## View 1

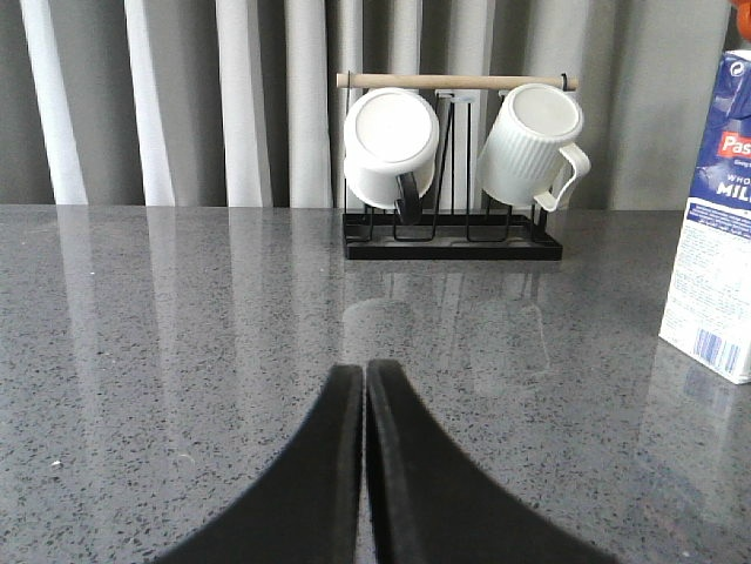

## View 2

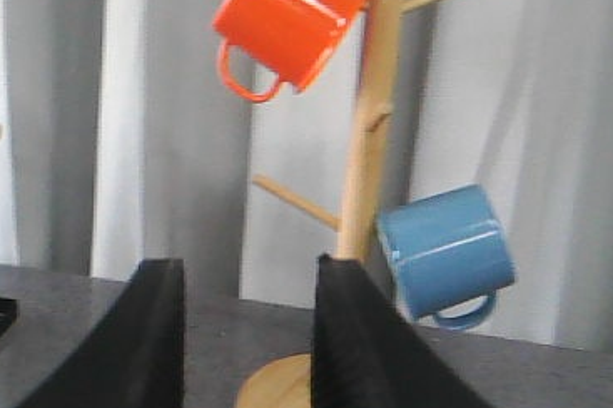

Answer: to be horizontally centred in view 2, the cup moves left.
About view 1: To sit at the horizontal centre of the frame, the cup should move left.
